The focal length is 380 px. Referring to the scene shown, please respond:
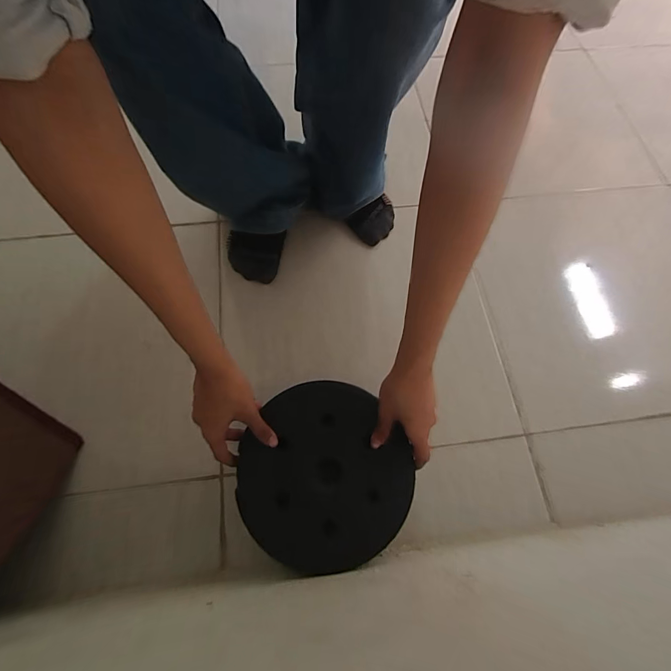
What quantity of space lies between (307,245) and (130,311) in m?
0.279

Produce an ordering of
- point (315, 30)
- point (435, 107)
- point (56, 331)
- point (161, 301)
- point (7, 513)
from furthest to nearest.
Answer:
point (56, 331)
point (7, 513)
point (315, 30)
point (161, 301)
point (435, 107)

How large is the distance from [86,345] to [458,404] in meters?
0.531

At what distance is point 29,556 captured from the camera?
39.4 cm

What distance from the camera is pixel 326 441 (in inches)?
16.48

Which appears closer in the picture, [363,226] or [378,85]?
[378,85]

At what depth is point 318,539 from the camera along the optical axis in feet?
1.251

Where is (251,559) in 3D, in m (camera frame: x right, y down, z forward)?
(-0.096, 0.255, 0.431)

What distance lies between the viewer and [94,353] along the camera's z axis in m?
0.532

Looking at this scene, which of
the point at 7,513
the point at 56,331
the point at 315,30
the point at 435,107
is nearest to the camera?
the point at 435,107

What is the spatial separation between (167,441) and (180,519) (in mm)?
96

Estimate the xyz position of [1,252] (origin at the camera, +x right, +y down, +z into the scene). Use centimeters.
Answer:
(-51.1, -12.7, 58.3)

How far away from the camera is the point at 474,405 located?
526 millimetres

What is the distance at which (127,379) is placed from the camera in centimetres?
51.5

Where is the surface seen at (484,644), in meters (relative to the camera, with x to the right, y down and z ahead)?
(0.187, 0.389, 0.475)

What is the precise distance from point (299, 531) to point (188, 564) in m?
0.154

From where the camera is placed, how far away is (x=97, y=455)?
0.476 metres

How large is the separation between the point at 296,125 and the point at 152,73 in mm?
308

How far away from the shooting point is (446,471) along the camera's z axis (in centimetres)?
48.6

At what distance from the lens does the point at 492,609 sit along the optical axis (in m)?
0.494

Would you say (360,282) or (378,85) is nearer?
(378,85)

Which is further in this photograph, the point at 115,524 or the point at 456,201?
the point at 115,524

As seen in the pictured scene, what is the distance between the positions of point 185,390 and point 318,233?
1.021 feet
